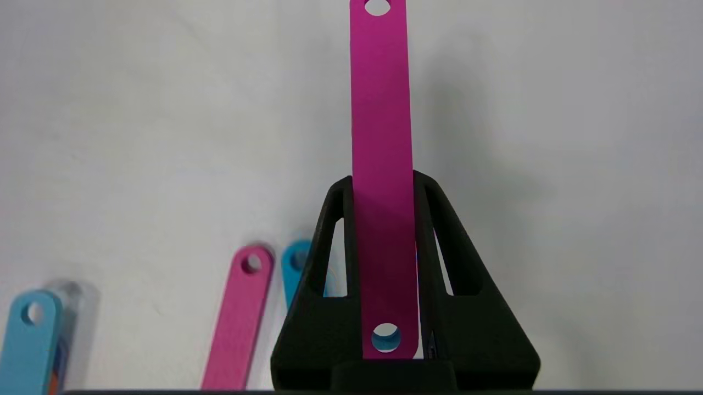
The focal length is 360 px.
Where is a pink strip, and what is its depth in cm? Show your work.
Pixel: (381, 137)
Opposite edges: (352, 180), (413, 178)
Size in pixels = √((413 - 352)² + (180 - 178)²) = 61 px
Real size ≈ 2.0 cm
Distance = focal length × real size / size in pixels = 360 × 2.0 / 61 = 11.8 cm
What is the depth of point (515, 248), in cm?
16.9
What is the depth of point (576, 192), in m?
0.172
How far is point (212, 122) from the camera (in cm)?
17.6
